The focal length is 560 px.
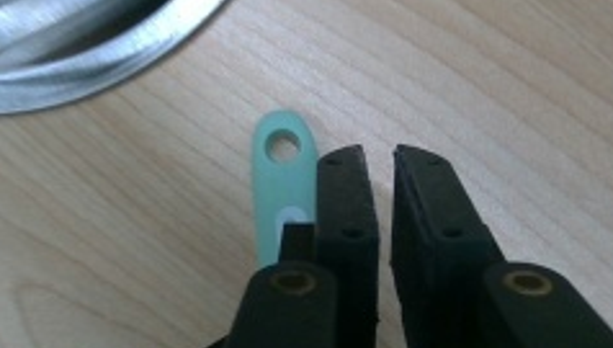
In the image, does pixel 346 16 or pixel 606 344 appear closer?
pixel 606 344

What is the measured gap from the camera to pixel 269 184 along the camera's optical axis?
13.1 centimetres

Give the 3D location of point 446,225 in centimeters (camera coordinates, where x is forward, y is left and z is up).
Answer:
(7.7, -2.0, -0.7)

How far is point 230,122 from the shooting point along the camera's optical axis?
5.31 inches

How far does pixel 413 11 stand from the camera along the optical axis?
136 millimetres

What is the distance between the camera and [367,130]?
0.437 feet

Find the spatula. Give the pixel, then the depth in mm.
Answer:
(282, 186), 131 mm

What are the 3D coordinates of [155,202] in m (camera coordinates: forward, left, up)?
(0.133, 0.035, -0.006)

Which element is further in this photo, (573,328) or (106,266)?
(106,266)

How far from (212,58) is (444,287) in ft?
0.285

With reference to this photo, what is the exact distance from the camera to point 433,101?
0.133 meters

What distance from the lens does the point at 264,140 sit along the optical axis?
0.132 m

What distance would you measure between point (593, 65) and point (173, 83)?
0.102 metres

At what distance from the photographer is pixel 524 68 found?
0.436ft

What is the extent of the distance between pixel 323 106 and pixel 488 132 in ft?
0.131

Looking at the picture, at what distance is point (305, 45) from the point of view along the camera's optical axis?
0.136 metres

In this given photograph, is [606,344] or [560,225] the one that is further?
[560,225]

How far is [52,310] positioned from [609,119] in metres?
0.137
